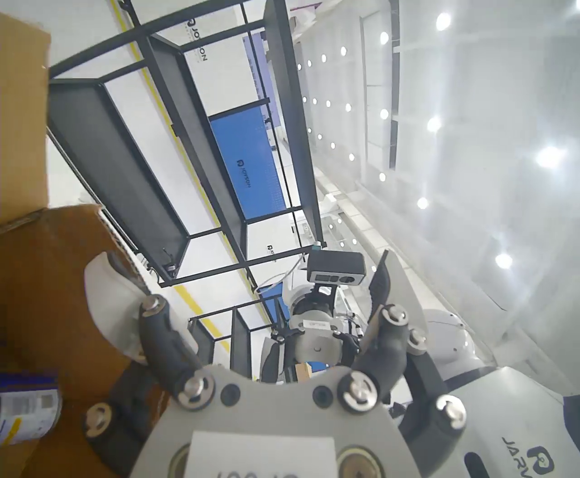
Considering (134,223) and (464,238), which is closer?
(134,223)

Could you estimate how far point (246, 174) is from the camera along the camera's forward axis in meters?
2.869

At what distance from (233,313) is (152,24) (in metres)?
1.601

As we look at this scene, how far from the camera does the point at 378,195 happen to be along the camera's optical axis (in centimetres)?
598.9

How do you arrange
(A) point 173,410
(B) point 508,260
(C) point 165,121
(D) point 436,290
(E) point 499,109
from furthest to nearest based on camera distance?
1. (D) point 436,290
2. (B) point 508,260
3. (E) point 499,109
4. (C) point 165,121
5. (A) point 173,410

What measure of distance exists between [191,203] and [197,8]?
7.577 ft

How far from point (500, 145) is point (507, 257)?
6.665 feet

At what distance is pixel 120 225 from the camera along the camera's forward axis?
752 millimetres

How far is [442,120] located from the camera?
12.915 feet

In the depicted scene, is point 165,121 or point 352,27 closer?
point 165,121

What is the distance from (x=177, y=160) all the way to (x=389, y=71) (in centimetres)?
458.3

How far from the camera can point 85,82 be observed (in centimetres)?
71.9

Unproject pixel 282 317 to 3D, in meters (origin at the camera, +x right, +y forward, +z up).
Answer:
(0.038, 1.711, -0.590)

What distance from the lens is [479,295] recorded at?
466.6cm

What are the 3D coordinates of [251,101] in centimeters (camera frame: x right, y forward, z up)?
(-28.8, 240.6, 160.0)

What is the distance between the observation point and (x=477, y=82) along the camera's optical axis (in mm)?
3211

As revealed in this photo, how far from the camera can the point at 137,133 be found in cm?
190.1
